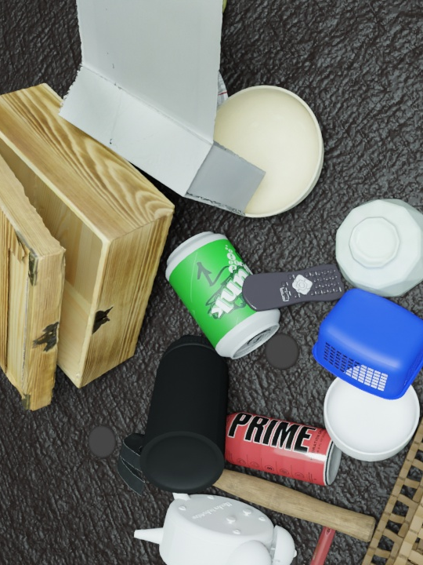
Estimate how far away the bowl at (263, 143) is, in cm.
85.1
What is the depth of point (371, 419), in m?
0.77
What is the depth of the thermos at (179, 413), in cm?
81.7
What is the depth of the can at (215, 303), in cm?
85.6
